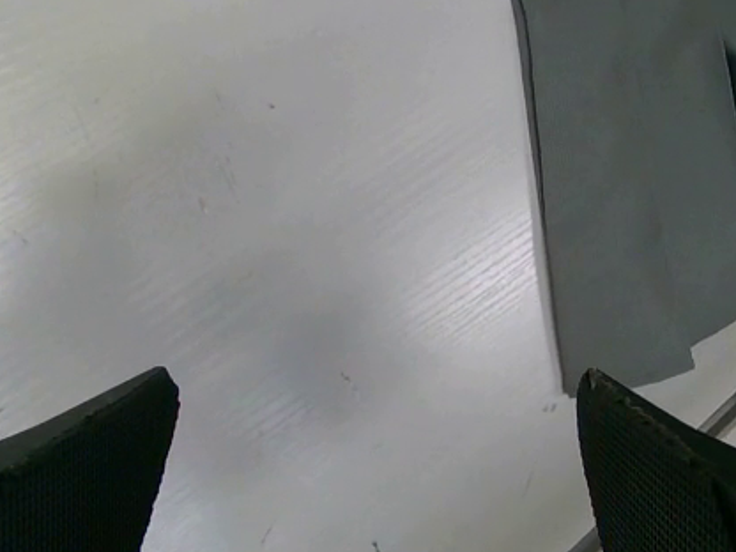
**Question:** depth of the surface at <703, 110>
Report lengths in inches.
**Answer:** 14.6

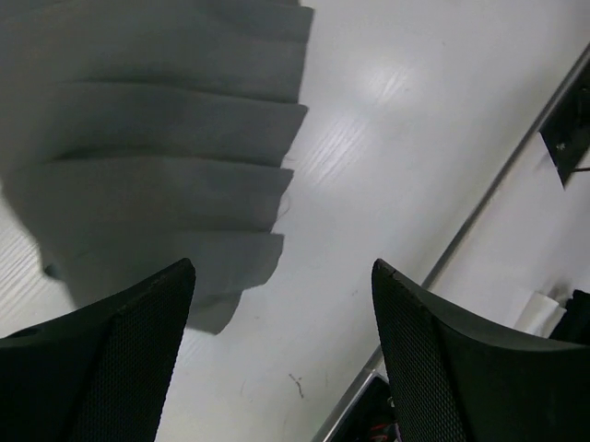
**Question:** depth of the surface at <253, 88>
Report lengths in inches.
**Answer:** 12.3

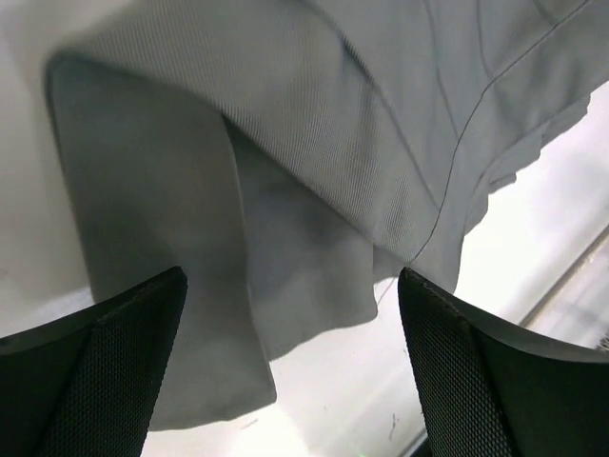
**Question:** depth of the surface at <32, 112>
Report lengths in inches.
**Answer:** 4.4

